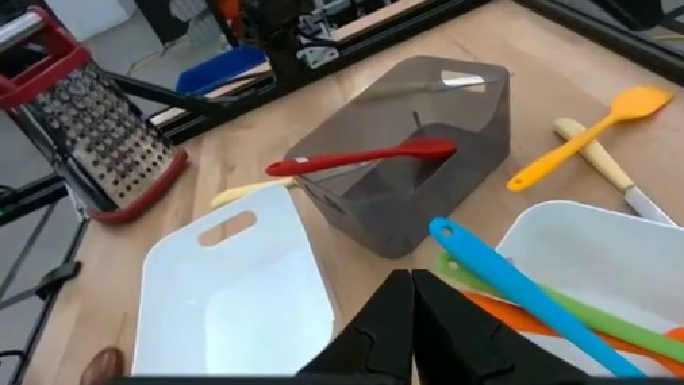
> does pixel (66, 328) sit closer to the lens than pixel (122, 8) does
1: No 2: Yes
2
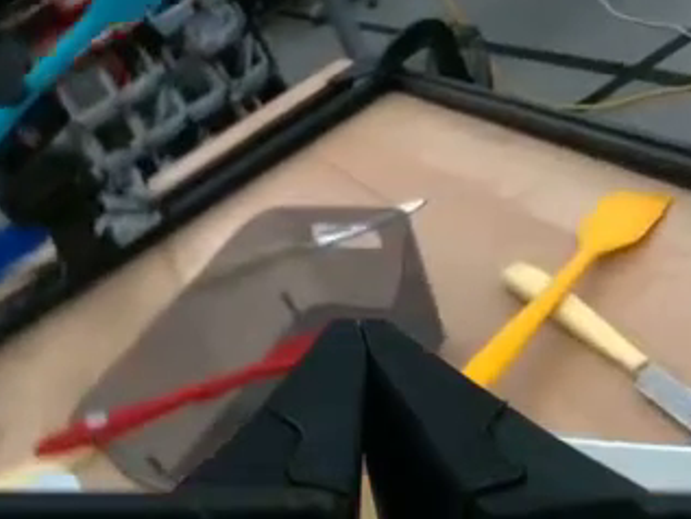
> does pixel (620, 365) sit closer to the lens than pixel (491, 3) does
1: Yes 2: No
1
